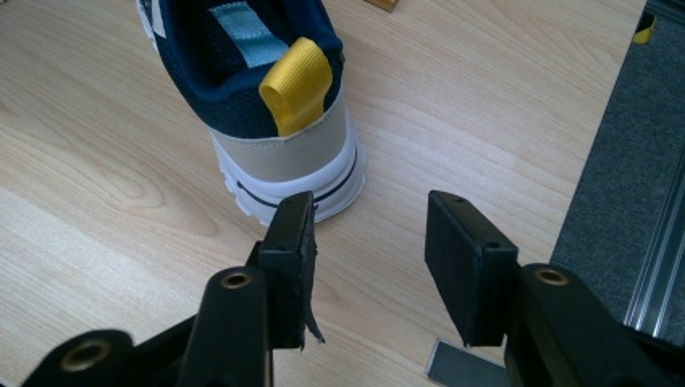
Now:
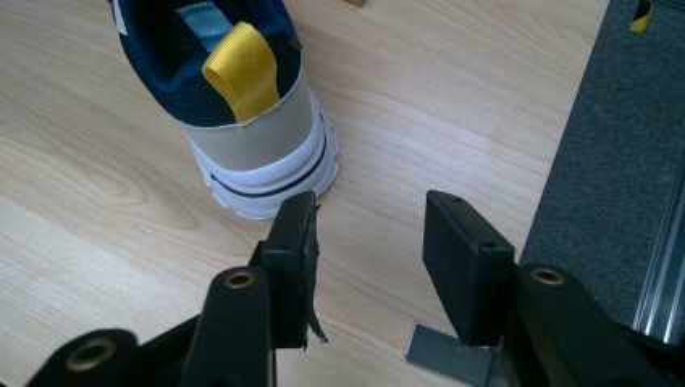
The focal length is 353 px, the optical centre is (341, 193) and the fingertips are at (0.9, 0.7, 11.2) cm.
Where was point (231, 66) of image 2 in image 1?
[292, 84]
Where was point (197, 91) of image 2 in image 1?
[245, 104]
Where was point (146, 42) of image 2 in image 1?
[184, 46]
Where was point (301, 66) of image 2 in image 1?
[341, 78]
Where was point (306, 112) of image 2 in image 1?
[341, 125]
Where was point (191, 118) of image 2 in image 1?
[230, 129]
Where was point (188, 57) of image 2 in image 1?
[222, 61]
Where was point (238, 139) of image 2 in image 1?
[276, 152]
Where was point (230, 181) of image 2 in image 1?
[259, 191]
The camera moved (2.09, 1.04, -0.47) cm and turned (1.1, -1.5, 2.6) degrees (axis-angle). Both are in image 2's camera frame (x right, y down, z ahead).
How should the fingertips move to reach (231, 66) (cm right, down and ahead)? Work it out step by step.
Same point in image 1: (292, 84)
Lens distortion: small
Without the rotation = (292, 84) rotated by (-1.1, 1.5, -2.6) degrees = (297, 94)
Shift in x = 297 - 231 = 66 px
Pixels from centre = 297 - 341 = -44 px
Depth = (focal length * move right - pixels from centre * move ahead) / shift = (353 * 2.09 - (-44) * (-0.47)) / 66 = (737.77 - 20.68) / 66 = 717.09 / 66 = 10.9 cm
Right of the camera = (x - centre x) * depth / focal length = (231 - 341) * 10.9 / 353 = -3.4 cm
Down from the camera = (y - centre y) * depth / focal length = (66 - 193) * 10.9 / 353 = -3.9 cm
Offset = (right, down, depth) - fingertips = (-3.4, -3.9, 10.9) - (0.9, 0.7, 11.2) = (-4.3, -4.6, -0.3) cm
Between the fingers? no
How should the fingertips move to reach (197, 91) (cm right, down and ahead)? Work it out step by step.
Same point in image 1: (245, 104)
Lens distortion: small
Without the rotation = (245, 104) rotated by (-1.1, 1.5, -2.6) degrees = (252, 116)
Shift in x = 252 - 197 = 55 px
Pixels from centre = 252 - 341 = -89 px
Depth = (focal length * move right - pixels from centre * move ahead) / shift = (353 * 2.09 - (-89) * (-0.47)) / 55 = (737.77 - 41.83) / 55 = 695.94 / 55 = 12.7 cm
Right of the camera = (x - centre x) * depth / focal length = (197 - 341) * 12.7 / 353 = -5.2 cm
Down from the camera = (y - centre y) * depth / focal length = (91 - 193) * 12.7 / 353 = -3.7 cm
Offset = (right, down, depth) - fingertips = (-5.2, -3.7, 12.7) - (0.9, 0.7, 11.2) = (-6.1, -4.4, 1.5) cm
Between the fingers? no
